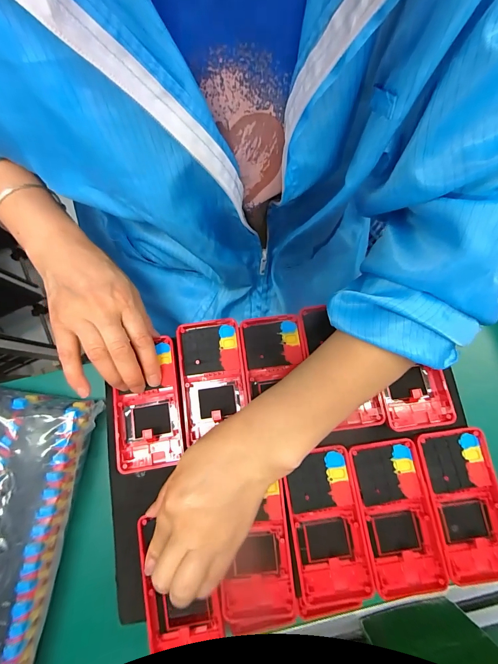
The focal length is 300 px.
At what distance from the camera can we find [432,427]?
11.37 inches

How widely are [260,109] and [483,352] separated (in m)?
0.37

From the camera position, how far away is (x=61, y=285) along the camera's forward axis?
0.907ft

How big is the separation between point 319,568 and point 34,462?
274 millimetres

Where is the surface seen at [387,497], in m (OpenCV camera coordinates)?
(0.125, 0.149, 0.274)

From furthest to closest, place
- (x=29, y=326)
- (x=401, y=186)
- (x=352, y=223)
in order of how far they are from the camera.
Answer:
(x=29, y=326) > (x=352, y=223) > (x=401, y=186)

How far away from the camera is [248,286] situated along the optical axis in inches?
15.22

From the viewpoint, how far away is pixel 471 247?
7.37 inches

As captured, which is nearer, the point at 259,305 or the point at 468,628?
the point at 468,628

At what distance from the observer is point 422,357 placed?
0.22m

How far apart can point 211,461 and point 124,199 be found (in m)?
0.22

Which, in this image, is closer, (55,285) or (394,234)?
(394,234)

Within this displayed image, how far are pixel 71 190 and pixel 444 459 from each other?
413 mm

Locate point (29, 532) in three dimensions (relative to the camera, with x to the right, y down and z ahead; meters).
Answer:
(-0.198, 0.181, 0.274)

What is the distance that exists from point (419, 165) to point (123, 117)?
7.26 inches

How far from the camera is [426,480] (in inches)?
10.83

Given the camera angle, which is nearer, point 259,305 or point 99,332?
point 99,332

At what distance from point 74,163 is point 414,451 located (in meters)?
0.38

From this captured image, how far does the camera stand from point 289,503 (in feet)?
0.89

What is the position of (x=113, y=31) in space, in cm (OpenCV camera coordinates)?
(-6.2, -13.9, 14.0)

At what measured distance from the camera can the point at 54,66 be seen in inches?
6.65

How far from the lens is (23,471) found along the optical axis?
0.28 metres

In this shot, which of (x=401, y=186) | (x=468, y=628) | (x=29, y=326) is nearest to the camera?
(x=401, y=186)
